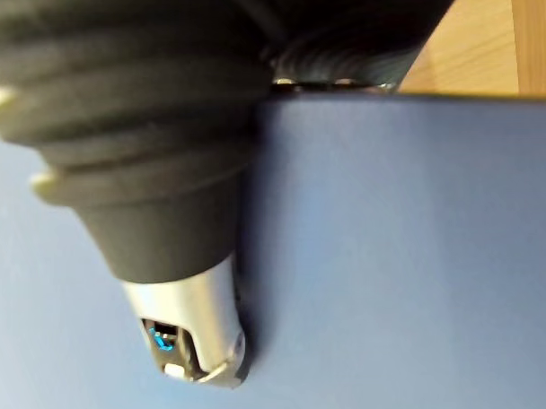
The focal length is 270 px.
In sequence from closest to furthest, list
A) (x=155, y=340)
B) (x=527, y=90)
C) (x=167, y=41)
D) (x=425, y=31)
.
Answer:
(x=167, y=41) < (x=155, y=340) < (x=425, y=31) < (x=527, y=90)

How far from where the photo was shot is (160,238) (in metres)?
0.06

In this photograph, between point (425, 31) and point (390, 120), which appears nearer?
point (390, 120)

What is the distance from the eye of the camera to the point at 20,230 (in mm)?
132

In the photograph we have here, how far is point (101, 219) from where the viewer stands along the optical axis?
6.2 centimetres

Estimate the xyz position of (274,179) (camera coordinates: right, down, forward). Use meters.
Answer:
(0.000, -0.007, 0.074)

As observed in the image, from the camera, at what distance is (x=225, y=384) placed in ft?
0.28

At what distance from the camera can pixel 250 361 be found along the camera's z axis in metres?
0.10

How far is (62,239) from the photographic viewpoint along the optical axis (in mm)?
124

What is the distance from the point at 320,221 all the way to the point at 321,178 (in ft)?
0.04

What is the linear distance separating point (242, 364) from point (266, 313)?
1.9cm

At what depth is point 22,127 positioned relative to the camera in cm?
5.6

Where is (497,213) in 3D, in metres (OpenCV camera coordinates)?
(0.053, 0.002, 0.065)

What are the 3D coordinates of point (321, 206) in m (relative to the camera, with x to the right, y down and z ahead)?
(0.013, 0.001, 0.075)

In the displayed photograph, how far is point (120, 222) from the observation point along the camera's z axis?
6.2 centimetres

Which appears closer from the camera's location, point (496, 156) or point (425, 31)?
point (496, 156)

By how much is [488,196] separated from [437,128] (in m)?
0.02

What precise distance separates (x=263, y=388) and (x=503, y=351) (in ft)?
0.31

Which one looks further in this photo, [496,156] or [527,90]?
[527,90]

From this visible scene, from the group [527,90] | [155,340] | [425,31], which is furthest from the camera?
[527,90]

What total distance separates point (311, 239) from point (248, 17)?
0.06 metres

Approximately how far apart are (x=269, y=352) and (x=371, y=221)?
6.1cm

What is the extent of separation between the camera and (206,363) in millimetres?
79
